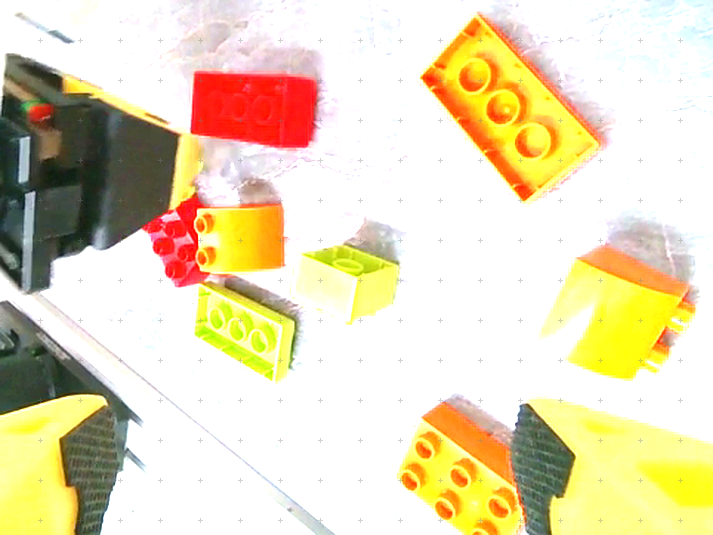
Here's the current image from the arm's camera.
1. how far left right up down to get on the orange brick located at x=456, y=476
5 cm to the right and 11 cm down
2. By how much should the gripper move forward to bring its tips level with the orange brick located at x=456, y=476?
8 cm
